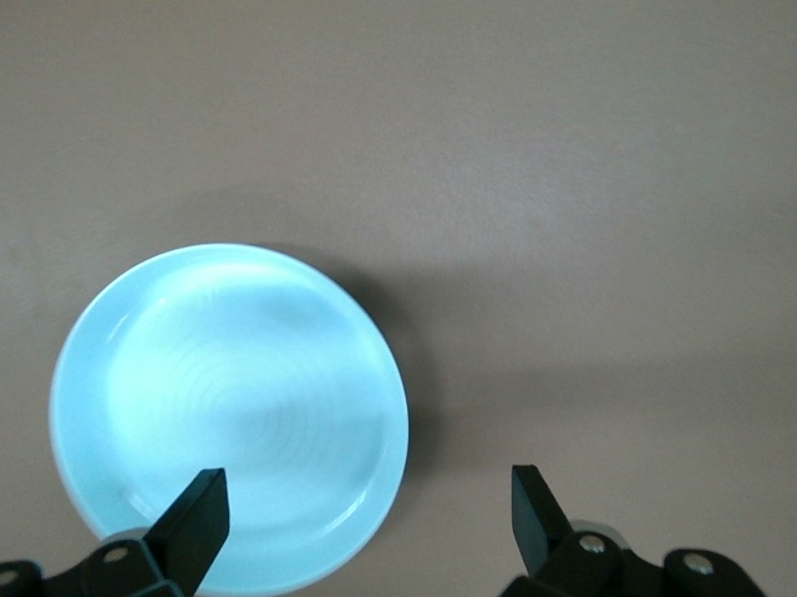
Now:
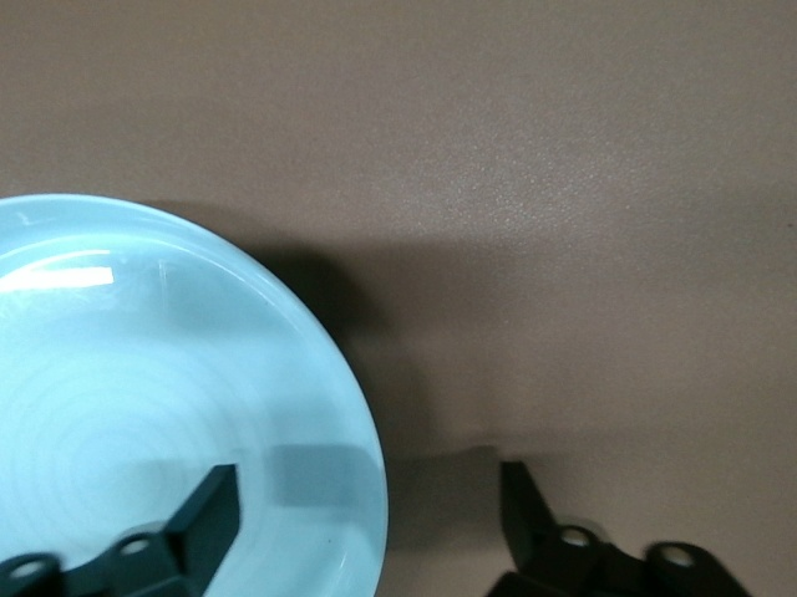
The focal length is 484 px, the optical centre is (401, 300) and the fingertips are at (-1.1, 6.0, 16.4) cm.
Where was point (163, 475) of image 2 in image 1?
[268, 418]
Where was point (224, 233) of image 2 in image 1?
[306, 261]
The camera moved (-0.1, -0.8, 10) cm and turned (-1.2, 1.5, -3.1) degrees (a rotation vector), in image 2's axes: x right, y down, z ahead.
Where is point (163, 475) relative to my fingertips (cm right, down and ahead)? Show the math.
In image 1: (268, 418)
Lens distortion: small
Corrected for the turn = (268, 418) rotated by (1.2, -1.5, 3.1) degrees = (249, 400)
Parallax in x = 249 - 163 = 86 px
Pixels from centre = 249 - 401 = -152 px
Depth = (focal length · move right - pixels from centre · move ahead) / parallax = (484 · (-0.1) - (-152) · 10) / 86 = (-48.4 - (-1520)) / 86 = 1471.6 / 86 = 17.1 cm
Right of the camera = (x - centre x) · depth / focal length = (163 - 401) · 17.1 / 484 = -8.4 cm
Down from the camera = (y - centre y) · depth / focal length = (475 - 300) · 17.1 / 484 = 6.2 cm
From the fingertips = (right, down, depth) - fingertips = (-8.4, 6.2, 17.1) - (-1.1, 6.0, 16.4) = (-7.3, 0.2, 0.7) cm
Between the fingers? no
